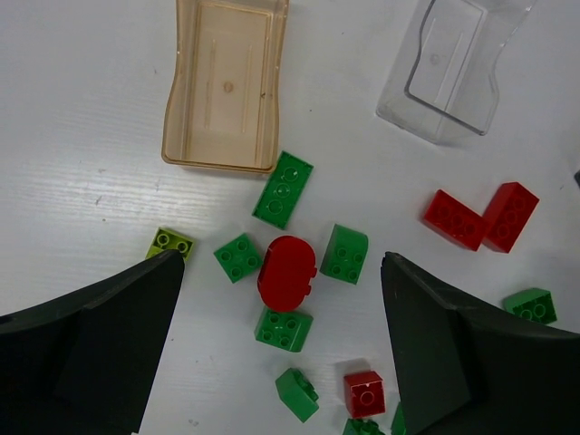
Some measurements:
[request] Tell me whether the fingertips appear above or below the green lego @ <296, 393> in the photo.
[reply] above
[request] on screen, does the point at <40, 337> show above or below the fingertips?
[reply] below
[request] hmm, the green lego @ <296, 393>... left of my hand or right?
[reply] right
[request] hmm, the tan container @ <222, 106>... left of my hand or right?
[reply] left
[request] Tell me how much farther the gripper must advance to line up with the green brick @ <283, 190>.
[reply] 0.140 m
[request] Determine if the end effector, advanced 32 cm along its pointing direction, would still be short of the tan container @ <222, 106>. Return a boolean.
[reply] false
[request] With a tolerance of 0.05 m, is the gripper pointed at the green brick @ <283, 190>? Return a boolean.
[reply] false
